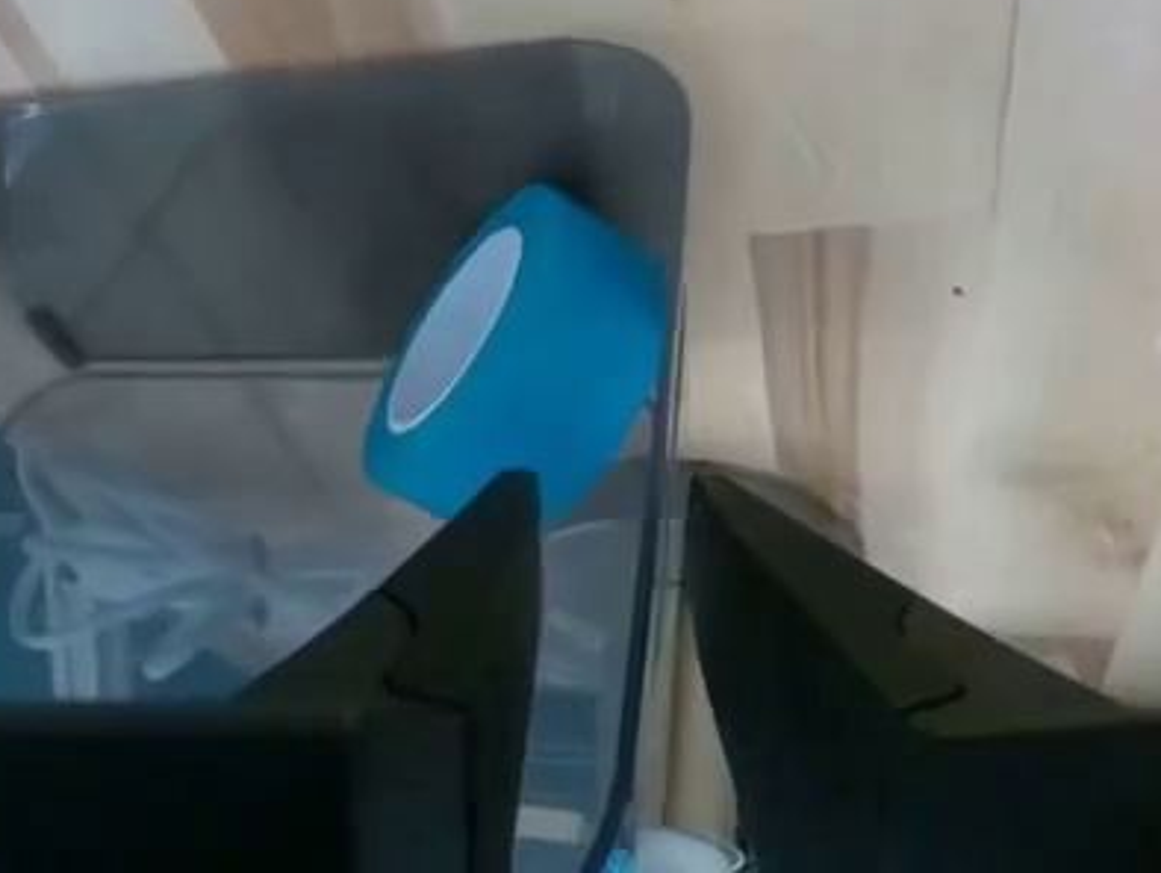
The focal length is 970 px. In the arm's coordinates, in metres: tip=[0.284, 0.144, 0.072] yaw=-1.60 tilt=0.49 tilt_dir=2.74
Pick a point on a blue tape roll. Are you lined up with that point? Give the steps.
Blue tape roll: at (520, 381)
Where the gripper would land: (681, 102)
Gap right in the image ~ -0.018 m
Gap up in the image ~ -0.023 m
Image right, in the arm's axes = (cos(yaw), sin(yaw)) = (cos(-1.60), sin(-1.60)) = (-0.029, -1.000)
Image up, in the arm's axes = (-sin(yaw), cos(yaw)) = (1.000, -0.029)
Move = gap right * image right + gap up * image up = -0.018 * (-0.029, -1.000) + (-0.023) * (1.000, -0.029) = (-0.022, 0.019) m
Goal = tip + move = (0.284, 0.144) + (-0.022, 0.019) = (0.262, 0.163) m
Distance to move = sqrt((-0.022)**2 + 0.019**2) = 0.029 m
Lined up (within 0.02 m)? 0.029 >= 0.02, so no
